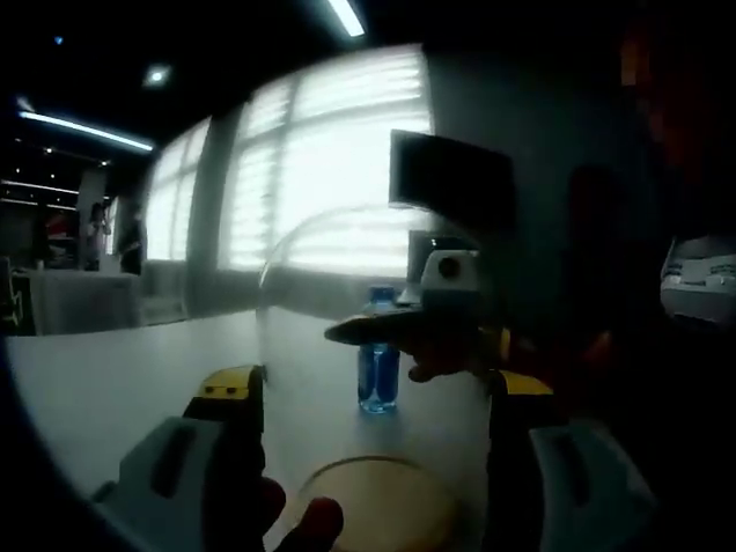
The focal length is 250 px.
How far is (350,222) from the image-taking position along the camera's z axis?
148.1cm

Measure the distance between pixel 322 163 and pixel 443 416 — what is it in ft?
5.276

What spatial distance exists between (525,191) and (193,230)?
278.6 centimetres

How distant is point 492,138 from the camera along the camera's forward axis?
1085mm

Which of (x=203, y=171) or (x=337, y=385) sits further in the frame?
(x=203, y=171)

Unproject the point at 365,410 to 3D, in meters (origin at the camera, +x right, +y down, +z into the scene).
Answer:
(-0.007, 0.232, 0.379)

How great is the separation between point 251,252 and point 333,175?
860 mm

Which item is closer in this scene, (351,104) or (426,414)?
(426,414)

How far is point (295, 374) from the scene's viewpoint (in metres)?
0.515

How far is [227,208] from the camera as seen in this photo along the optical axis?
183.7 cm

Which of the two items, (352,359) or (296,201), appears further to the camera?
(296,201)

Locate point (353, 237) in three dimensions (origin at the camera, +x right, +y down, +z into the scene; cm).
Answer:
(-8.8, -23.1, 147.3)

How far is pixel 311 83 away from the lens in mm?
1569

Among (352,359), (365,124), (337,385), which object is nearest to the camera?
(337,385)

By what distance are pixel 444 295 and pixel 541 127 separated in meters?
1.425

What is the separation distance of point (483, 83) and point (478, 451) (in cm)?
178.0

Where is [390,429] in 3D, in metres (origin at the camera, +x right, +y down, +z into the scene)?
(0.033, 0.238, 0.324)

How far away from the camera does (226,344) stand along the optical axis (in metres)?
0.646

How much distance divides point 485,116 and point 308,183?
4.044 feet

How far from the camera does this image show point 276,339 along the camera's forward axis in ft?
2.472

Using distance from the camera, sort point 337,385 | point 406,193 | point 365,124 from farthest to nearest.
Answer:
point 365,124
point 406,193
point 337,385

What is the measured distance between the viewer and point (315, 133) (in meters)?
1.550

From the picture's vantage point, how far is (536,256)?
0.991 m
